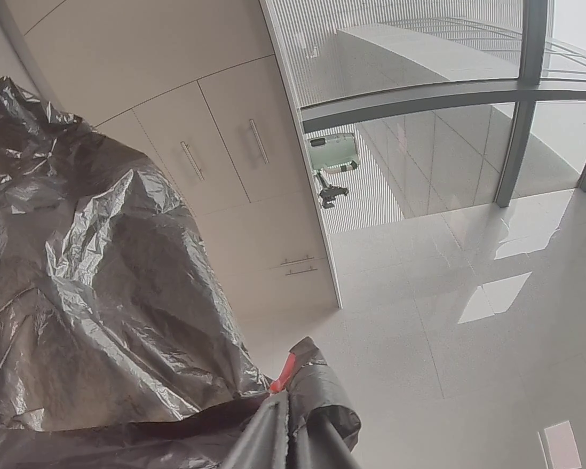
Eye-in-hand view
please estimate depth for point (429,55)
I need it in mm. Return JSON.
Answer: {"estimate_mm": 1084}
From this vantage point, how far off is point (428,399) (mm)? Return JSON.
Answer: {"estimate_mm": 1025}
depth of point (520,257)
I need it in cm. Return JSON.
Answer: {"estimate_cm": 138.5}
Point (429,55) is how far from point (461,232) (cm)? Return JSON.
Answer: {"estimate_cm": 109.3}
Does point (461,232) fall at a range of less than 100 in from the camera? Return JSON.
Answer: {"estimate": true}
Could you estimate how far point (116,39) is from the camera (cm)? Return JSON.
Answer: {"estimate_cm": 57.1}
